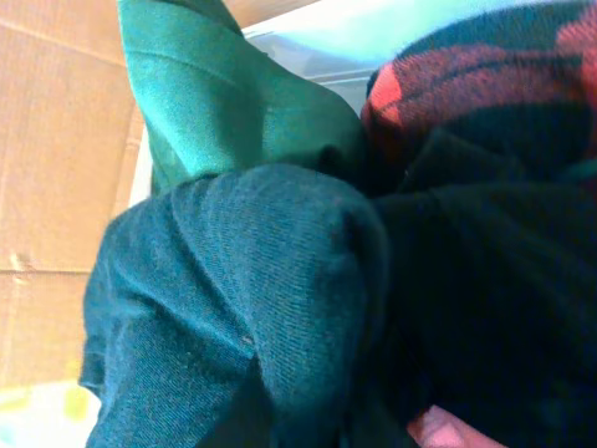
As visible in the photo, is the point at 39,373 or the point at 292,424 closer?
the point at 292,424

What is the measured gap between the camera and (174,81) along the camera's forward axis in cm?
16.0

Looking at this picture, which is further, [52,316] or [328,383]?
[52,316]

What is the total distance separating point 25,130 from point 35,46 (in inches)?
5.27

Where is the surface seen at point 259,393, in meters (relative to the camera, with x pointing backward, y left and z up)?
(-0.070, 0.007, -0.029)

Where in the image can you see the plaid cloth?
[514, 87]

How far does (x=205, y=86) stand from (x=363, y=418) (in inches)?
5.25

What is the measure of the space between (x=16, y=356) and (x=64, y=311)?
0.335 ft

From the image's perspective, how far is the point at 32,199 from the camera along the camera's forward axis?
69.3cm

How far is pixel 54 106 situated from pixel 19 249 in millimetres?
250

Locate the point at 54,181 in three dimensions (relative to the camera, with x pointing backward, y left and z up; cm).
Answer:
(-70.6, 42.2, 7.4)

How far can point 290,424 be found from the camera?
0.235 feet

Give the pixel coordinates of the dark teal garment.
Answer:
[241,312]

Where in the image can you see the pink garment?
(452, 434)

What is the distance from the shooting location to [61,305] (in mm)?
749

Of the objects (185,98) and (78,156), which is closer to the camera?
(185,98)

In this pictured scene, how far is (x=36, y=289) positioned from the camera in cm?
72.2

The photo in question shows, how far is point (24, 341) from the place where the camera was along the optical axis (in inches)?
28.55

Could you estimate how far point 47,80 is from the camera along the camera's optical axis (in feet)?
2.205

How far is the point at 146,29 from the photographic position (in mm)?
172

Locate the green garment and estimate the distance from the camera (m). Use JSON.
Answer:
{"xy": [229, 100], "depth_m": 0.156}
